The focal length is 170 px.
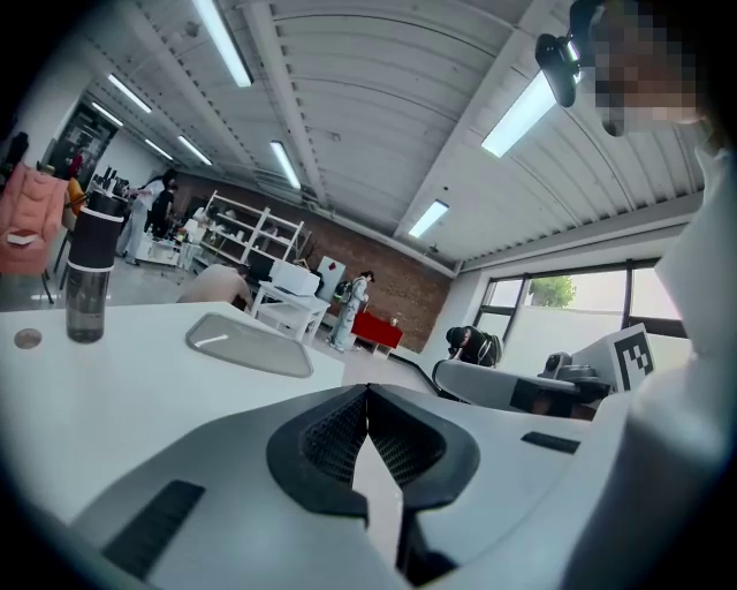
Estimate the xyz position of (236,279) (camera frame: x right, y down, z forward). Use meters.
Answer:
(-1.189, -0.155, 1.379)

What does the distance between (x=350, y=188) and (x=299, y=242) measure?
177.8cm

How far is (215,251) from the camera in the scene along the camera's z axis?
11.188ft

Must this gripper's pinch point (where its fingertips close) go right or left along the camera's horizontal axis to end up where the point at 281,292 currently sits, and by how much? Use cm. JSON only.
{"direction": "left", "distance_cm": 76.7}

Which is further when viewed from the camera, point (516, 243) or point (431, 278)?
point (431, 278)

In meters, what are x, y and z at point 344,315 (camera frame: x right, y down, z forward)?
(-0.395, 0.343, 3.125)

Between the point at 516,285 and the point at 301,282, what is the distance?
339.7cm

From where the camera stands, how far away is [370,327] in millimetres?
3704

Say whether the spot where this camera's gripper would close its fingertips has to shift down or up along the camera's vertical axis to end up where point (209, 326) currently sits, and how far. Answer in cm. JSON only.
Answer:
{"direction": "down", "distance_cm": 3.6}

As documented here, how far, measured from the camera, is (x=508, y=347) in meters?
2.226

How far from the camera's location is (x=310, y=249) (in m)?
3.964

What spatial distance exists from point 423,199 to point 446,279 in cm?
237.1

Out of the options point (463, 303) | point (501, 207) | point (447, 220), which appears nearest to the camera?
point (501, 207)

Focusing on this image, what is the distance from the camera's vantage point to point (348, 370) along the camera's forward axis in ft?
8.042

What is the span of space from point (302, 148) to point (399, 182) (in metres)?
1.579

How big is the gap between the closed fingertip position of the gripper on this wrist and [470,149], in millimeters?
2215

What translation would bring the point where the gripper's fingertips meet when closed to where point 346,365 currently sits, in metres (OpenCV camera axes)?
(-0.325, 1.015, 2.449)

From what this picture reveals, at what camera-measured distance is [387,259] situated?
4.156 meters

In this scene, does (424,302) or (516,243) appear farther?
(424,302)

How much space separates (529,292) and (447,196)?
2.015 meters

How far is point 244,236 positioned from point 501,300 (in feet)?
18.714

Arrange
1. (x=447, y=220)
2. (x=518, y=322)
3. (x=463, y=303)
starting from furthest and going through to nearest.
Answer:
(x=463, y=303), (x=447, y=220), (x=518, y=322)

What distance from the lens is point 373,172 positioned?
235.1cm

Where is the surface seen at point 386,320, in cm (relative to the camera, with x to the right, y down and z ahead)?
(47.0, 59.2, 412.9)

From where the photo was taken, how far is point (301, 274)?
5.115ft

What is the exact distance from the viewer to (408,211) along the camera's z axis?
105.80 inches
